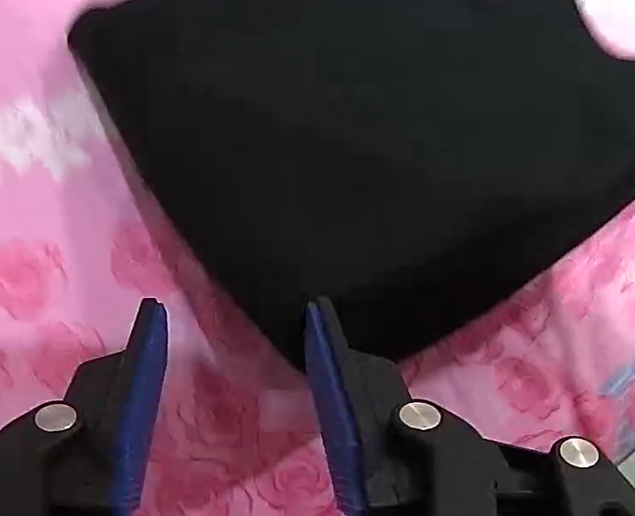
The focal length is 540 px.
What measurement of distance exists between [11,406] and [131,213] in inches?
3.93

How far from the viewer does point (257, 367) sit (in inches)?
8.04

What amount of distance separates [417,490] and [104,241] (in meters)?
0.19

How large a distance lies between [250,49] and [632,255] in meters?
0.23

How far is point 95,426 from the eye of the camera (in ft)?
0.25

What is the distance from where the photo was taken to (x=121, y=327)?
0.20 metres

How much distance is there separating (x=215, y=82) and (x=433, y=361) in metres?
0.15

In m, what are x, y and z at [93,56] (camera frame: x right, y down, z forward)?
(-0.111, -0.100, 0.240)

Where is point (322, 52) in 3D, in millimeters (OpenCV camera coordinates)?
(4, -99, 250)

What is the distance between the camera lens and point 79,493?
6.5 centimetres

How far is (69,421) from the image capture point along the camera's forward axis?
0.243 feet

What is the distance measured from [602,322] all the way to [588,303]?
12mm

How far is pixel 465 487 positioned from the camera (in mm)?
69

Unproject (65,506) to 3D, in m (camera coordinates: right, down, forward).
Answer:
(-0.033, 0.036, 0.063)

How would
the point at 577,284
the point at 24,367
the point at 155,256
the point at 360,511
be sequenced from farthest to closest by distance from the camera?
1. the point at 577,284
2. the point at 155,256
3. the point at 24,367
4. the point at 360,511

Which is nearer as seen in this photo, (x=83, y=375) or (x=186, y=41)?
(x=83, y=375)

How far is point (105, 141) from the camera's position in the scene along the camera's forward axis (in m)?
0.24

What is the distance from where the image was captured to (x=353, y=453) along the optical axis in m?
0.08

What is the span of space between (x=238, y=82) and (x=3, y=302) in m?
0.14

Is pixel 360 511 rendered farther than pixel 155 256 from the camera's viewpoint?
No

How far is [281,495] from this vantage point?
180 mm

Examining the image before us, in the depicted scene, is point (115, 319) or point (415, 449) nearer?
point (415, 449)

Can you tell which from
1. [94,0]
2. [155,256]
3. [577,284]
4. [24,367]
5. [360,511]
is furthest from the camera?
[94,0]
